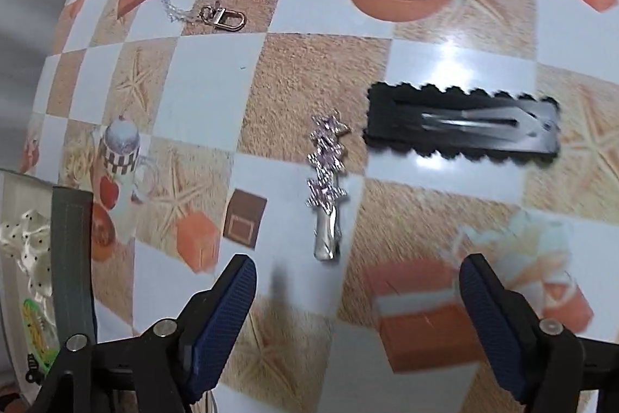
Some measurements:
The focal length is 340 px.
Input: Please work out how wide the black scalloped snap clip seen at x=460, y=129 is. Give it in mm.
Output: That'd be about 25 millimeters.
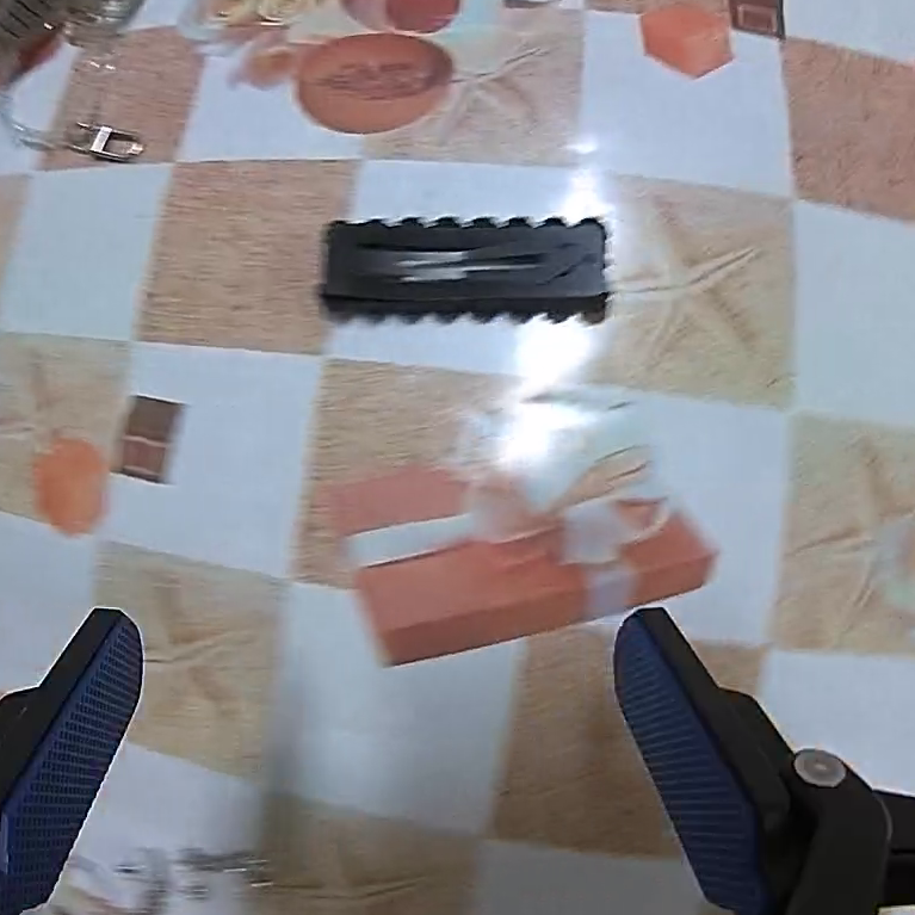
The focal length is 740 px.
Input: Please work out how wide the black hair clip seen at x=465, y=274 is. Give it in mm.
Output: That'd be about 28 millimeters.
